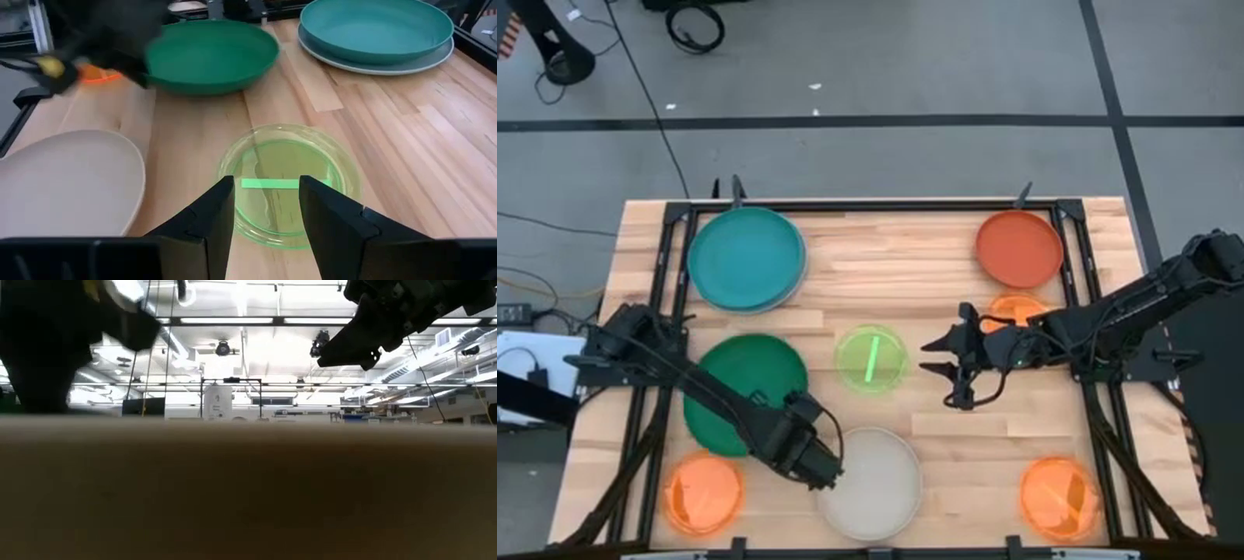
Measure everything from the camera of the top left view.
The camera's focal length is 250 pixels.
- Which of these two is further from the camera: the small neon-green plate at 286,180, the spot at 239,25?
= spot at 239,25
- which one is more distant the spot at 64,181 or the spot at 494,221
= spot at 64,181
- The spot at 389,144 or the spot at 300,84, which one's closer?
= spot at 389,144
- The spot at 448,193 vs the spot at 191,40: is the first one nearer the camera?
= Yes.
